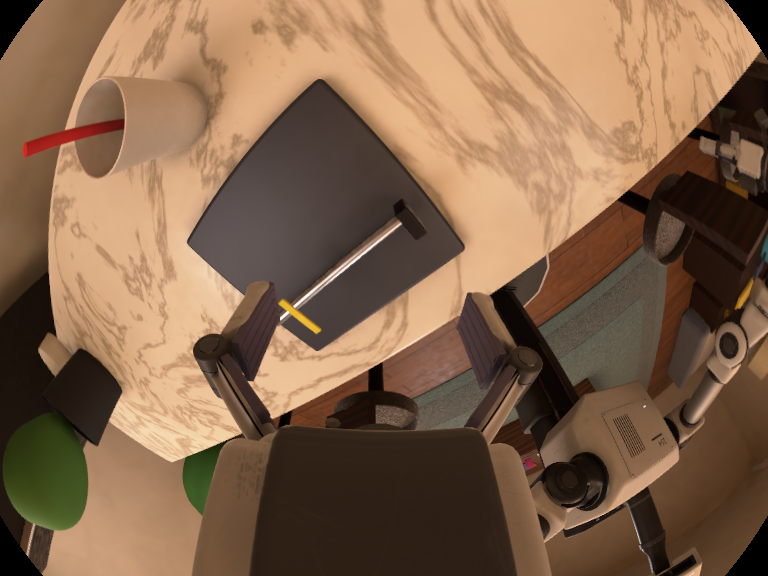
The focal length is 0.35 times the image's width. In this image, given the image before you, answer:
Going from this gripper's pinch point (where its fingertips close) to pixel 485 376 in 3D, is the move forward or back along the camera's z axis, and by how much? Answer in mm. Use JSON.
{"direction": "back", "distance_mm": 32}

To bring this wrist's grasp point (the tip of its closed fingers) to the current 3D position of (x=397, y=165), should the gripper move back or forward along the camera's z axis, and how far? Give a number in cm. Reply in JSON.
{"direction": "forward", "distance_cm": 9.3}

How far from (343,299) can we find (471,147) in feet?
0.711

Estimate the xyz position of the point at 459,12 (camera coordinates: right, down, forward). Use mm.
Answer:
(72, -263, 152)

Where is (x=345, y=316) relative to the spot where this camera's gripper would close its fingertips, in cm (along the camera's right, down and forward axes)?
(-4.0, 2.5, 18.6)

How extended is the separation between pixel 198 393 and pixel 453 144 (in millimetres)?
635

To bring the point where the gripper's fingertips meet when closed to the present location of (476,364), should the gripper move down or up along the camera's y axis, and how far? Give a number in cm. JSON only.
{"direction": "down", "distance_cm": 2.6}

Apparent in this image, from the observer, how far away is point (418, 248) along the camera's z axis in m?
0.276

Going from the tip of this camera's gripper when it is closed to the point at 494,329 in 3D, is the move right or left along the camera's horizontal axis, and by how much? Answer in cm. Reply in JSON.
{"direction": "right", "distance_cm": 5.4}

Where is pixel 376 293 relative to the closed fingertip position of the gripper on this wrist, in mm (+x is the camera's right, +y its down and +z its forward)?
(-1, -3, 169)

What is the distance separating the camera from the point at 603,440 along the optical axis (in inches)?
13.48

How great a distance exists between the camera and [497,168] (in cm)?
24.4

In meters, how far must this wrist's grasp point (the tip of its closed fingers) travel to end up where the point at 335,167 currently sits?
0.156

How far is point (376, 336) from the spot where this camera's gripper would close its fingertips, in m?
0.235

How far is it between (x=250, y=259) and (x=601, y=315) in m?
2.350

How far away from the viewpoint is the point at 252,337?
4.00 inches

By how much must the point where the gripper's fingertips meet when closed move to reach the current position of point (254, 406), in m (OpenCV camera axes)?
(-0.031, 0.026, -0.068)

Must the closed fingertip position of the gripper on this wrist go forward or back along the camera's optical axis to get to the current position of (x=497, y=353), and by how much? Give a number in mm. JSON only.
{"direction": "back", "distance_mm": 38}

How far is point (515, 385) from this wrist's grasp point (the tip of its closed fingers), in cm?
7.9

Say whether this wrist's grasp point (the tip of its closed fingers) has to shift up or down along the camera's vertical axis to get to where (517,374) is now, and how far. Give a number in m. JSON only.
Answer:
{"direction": "down", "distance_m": 0.023}
